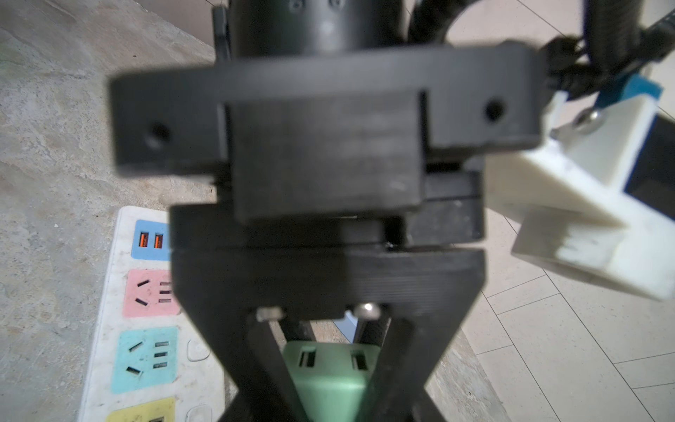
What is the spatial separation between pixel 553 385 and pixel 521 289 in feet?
0.569

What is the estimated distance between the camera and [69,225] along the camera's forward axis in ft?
0.631

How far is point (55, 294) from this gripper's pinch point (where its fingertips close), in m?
0.204

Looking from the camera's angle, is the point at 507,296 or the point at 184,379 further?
the point at 507,296

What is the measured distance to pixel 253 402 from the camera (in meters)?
0.060

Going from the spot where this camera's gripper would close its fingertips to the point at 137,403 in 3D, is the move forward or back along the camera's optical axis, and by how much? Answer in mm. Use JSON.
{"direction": "forward", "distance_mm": 50}

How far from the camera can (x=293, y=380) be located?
7.1 cm

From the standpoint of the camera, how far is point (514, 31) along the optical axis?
54.4 cm

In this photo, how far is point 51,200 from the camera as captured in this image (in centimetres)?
19.4

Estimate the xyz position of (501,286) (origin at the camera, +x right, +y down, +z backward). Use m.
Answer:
(0.400, 0.124, -0.535)

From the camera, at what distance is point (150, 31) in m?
0.388

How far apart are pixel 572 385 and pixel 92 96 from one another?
0.862 m

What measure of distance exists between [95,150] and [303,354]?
292 millimetres

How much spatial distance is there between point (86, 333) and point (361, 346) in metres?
0.202

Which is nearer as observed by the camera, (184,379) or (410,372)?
(410,372)

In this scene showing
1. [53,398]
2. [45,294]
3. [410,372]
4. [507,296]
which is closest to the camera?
[410,372]

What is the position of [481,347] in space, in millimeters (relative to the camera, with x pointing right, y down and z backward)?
(365, 262, -553)

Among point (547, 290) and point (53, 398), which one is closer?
point (53, 398)

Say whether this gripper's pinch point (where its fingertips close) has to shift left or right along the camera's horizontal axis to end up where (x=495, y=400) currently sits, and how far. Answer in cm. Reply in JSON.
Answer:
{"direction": "right", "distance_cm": 35.1}

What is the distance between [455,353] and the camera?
1.564 feet

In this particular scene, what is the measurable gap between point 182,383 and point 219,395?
0.028 m

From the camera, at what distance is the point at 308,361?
8.0cm

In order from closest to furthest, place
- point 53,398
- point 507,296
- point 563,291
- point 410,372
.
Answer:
point 410,372 → point 53,398 → point 563,291 → point 507,296

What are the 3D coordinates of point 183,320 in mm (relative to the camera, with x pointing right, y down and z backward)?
(-109, 67, -183)

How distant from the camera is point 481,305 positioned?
1.831ft

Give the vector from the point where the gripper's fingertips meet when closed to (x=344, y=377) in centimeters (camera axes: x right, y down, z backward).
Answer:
(0.7, -0.7, 2.2)
